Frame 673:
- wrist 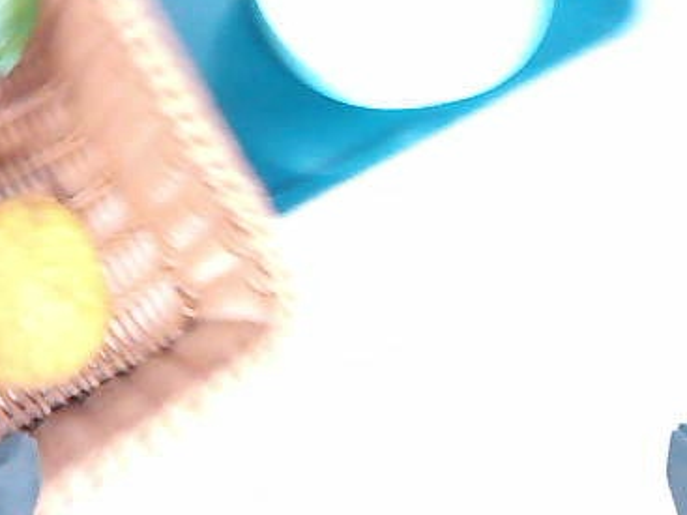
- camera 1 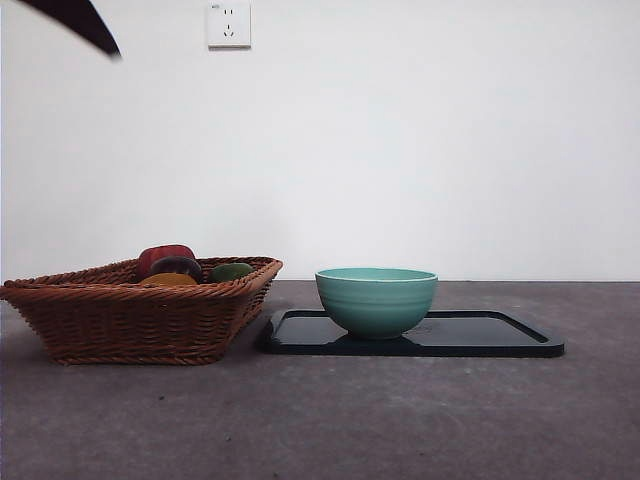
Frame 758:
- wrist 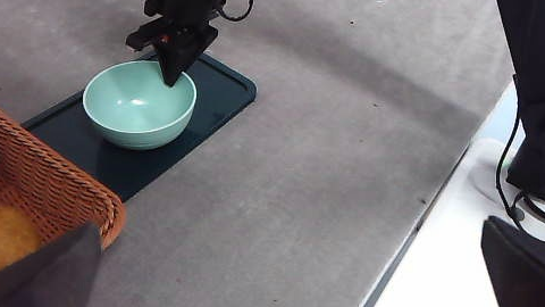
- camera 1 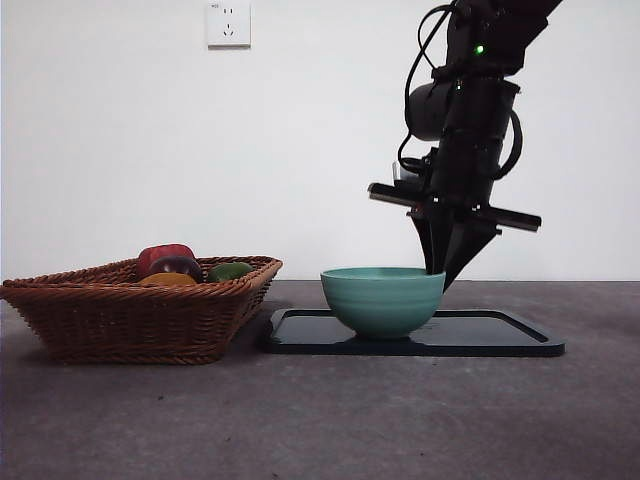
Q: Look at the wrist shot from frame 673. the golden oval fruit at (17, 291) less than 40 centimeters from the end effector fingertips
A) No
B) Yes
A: B
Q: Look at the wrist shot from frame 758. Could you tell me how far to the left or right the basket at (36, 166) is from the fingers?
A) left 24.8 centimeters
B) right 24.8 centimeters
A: A
